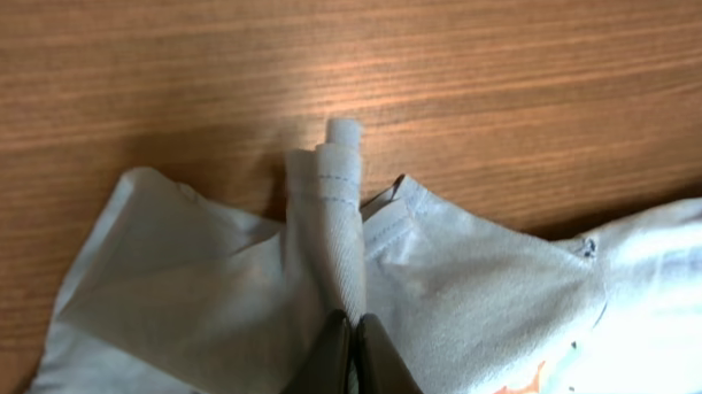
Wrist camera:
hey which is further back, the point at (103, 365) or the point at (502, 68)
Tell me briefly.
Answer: The point at (502, 68), I'd say.
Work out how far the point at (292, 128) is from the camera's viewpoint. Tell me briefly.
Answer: Its depth is about 182 millimetres.
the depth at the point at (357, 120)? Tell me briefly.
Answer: It's roughly 188 millimetres from the lens.
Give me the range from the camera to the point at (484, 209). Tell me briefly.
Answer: 208 millimetres from the camera.
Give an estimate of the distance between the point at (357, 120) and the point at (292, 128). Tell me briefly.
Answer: Just about 33 millimetres.
